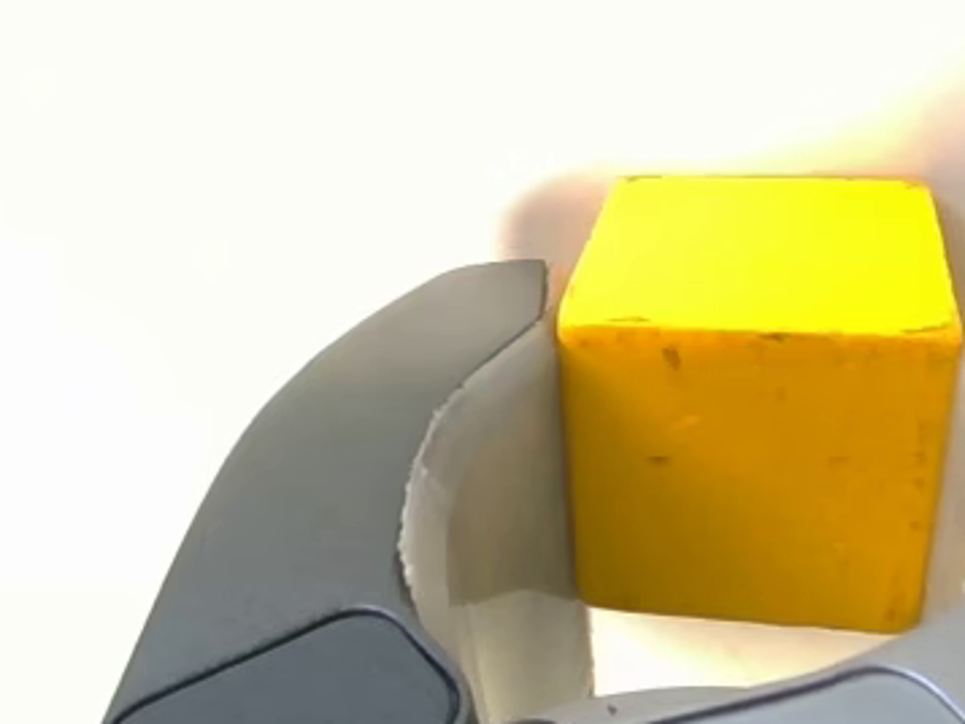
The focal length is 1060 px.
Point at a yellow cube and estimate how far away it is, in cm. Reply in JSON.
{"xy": [758, 328], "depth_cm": 10.0}
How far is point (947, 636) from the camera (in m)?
0.07
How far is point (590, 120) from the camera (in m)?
0.13
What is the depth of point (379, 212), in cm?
14.4
